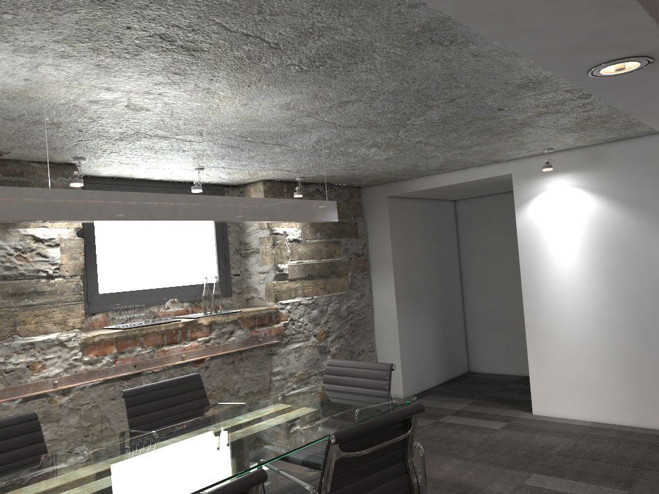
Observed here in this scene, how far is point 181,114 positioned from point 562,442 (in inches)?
133

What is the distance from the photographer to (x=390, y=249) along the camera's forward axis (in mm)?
5670

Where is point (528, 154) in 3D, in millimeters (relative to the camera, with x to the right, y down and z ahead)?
(1594, -747, 4583)

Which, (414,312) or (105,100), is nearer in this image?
(105,100)

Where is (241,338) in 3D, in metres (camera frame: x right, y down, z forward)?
(-0.69, 0.72, 4.48)

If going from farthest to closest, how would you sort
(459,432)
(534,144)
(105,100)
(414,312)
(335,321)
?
(414,312) → (335,321) → (459,432) → (534,144) → (105,100)

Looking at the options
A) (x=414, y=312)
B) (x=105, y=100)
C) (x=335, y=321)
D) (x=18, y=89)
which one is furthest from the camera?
(x=414, y=312)

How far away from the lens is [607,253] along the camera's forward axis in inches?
172

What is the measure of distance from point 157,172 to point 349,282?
2.21 meters

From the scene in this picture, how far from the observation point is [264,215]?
2720mm

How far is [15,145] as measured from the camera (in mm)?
3009

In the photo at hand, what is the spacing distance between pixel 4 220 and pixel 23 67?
0.53m

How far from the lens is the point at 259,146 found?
139 inches

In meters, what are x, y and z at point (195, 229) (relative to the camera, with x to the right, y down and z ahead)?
(-1.11, -0.14, 4.73)

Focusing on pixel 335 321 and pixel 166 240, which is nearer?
pixel 166 240

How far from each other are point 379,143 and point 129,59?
6.61 feet

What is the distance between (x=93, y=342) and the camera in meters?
3.59

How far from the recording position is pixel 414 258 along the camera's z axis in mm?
5957

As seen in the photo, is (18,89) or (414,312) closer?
(18,89)

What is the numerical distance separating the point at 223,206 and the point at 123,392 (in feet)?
3.78

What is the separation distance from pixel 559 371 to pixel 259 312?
2.48 metres

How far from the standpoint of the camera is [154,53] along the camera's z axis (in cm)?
190

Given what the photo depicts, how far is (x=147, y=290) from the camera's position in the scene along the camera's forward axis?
432 cm
